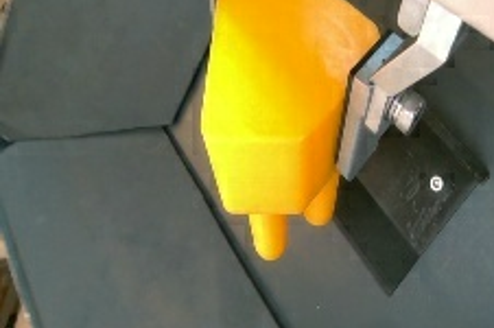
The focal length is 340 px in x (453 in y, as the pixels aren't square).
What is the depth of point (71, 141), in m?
0.45
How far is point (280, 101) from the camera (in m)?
0.10
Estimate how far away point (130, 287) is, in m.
0.38
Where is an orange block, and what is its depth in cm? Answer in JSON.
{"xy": [285, 49], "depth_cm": 11.1}
